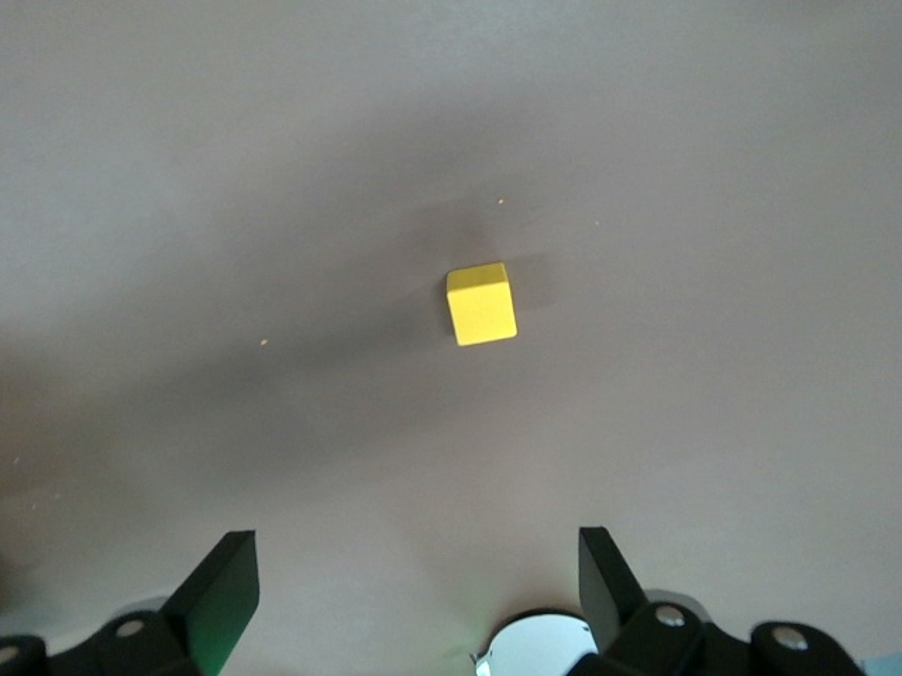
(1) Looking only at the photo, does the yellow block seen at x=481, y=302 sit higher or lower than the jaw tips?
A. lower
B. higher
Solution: B.
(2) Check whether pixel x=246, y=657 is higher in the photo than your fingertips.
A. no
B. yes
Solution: A.
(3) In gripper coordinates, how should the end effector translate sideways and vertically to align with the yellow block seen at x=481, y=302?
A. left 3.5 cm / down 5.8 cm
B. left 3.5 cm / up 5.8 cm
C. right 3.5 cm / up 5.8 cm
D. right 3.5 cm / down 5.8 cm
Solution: C.
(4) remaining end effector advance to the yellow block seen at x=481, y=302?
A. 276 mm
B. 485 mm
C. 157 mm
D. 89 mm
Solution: A.
